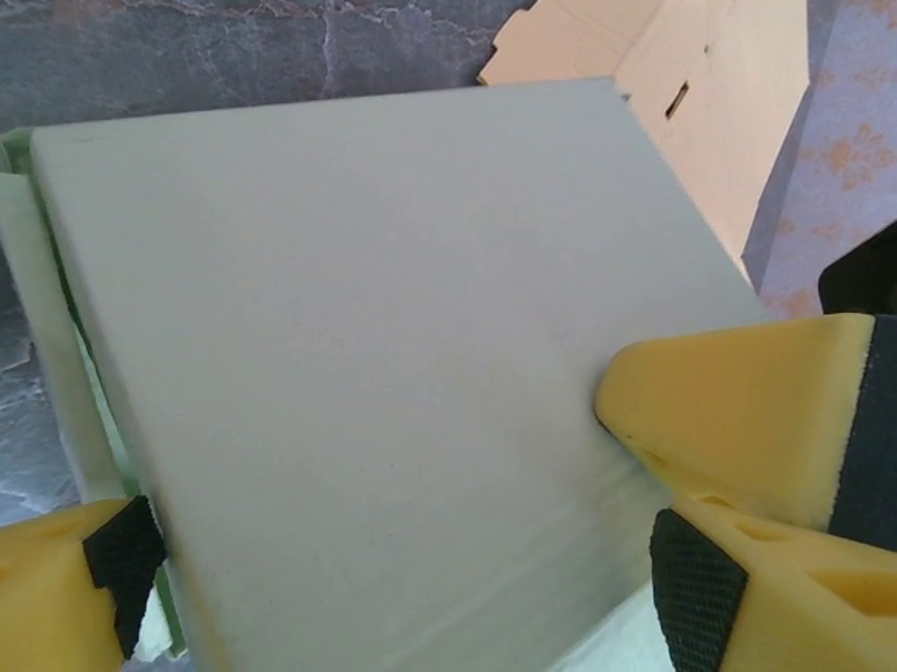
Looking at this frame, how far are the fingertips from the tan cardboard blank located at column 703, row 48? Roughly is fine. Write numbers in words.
ten inches

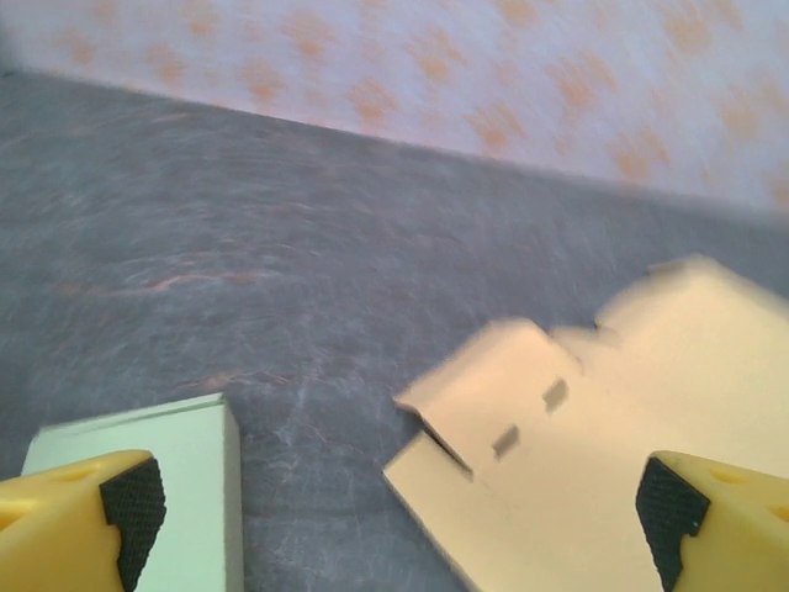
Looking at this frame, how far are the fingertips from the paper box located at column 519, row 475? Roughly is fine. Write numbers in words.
eight inches

